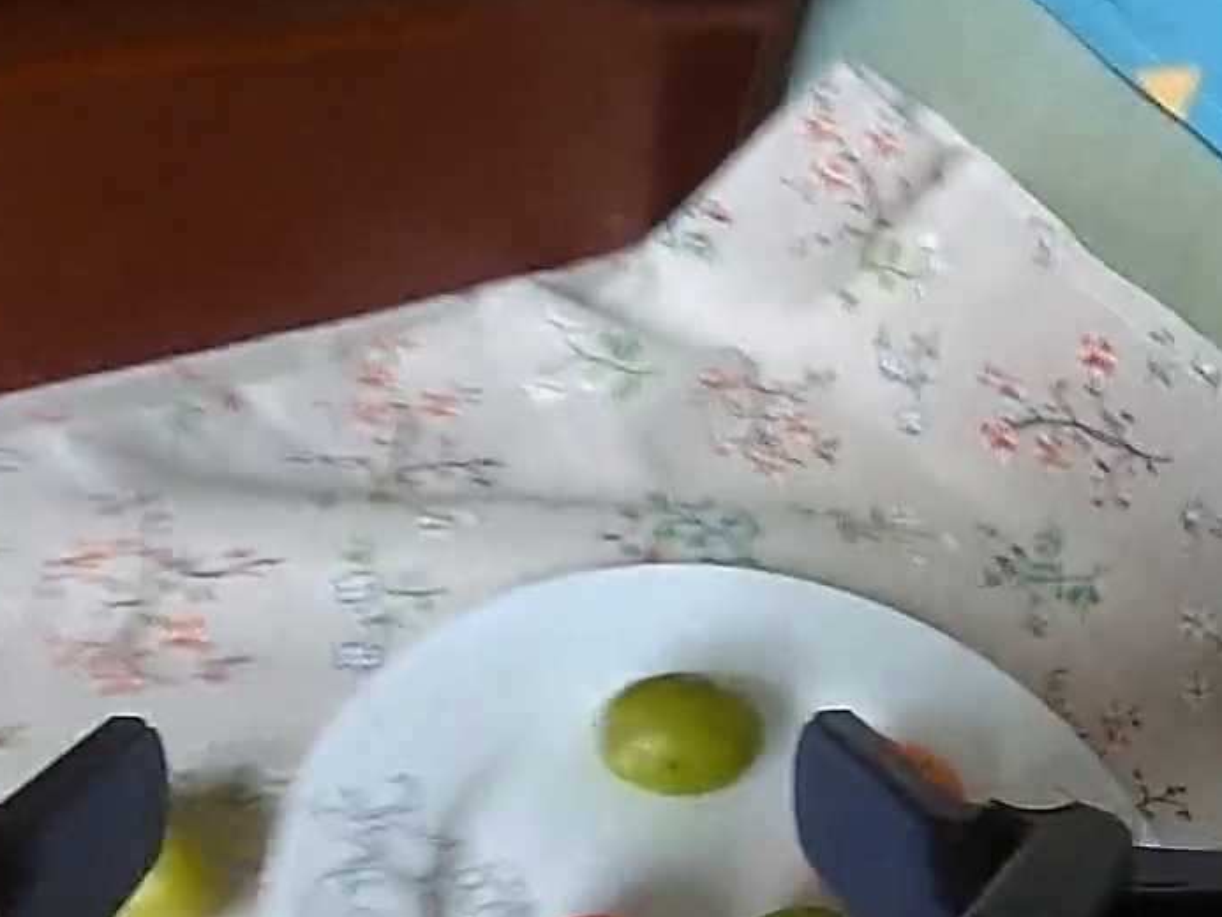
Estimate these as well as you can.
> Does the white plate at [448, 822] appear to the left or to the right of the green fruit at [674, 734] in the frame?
left
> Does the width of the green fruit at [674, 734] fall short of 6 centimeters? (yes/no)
yes
